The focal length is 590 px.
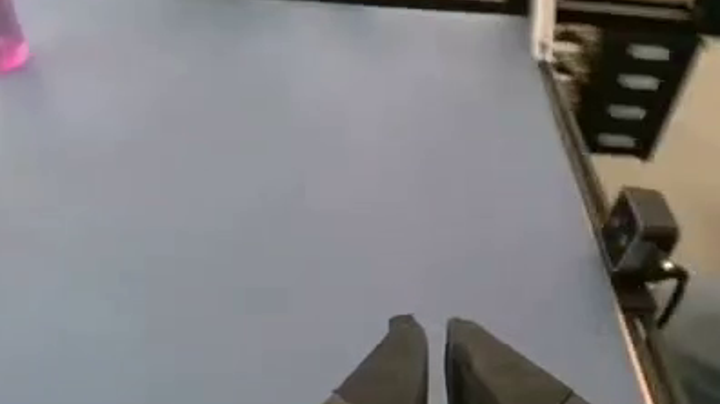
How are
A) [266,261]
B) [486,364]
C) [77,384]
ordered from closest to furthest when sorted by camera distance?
1. [486,364]
2. [77,384]
3. [266,261]

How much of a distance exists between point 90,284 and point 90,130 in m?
0.181

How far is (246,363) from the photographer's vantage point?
1.078ft

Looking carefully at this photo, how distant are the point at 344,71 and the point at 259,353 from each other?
344mm

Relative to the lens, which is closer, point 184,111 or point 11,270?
point 11,270

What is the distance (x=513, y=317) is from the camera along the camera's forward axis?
1.191ft

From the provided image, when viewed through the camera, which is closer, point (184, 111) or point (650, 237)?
point (650, 237)

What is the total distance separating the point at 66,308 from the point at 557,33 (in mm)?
659

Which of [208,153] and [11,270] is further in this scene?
[208,153]

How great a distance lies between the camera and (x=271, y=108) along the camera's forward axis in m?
0.541

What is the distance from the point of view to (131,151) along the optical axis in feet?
1.571

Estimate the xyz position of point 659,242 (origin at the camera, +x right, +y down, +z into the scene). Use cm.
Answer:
(19.2, 2.6, 36.7)

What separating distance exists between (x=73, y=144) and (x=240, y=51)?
206 millimetres

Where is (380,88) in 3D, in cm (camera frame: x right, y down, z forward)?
(2.1, -10.9, 57.7)

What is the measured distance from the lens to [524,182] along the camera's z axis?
0.474 metres

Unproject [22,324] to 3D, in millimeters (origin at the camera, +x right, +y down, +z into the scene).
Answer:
(-195, 71, 343)

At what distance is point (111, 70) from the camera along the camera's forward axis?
1.896 ft

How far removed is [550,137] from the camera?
20.70 inches

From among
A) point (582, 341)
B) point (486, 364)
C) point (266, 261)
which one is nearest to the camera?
point (486, 364)

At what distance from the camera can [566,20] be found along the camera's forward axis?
2.485ft

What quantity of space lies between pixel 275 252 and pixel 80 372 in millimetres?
137

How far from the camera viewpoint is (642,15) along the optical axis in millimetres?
749

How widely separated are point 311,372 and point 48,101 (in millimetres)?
371
